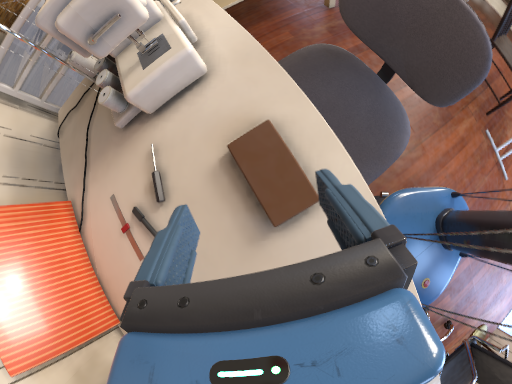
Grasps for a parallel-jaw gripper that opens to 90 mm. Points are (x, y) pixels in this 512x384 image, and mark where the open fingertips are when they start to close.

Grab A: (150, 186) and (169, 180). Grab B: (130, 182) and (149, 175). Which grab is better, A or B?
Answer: A

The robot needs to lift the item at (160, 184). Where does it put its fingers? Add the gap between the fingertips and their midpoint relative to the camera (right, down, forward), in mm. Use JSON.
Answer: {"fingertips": [[150, 176], [165, 170]], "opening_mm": 36, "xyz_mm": [-174, -33, 347]}

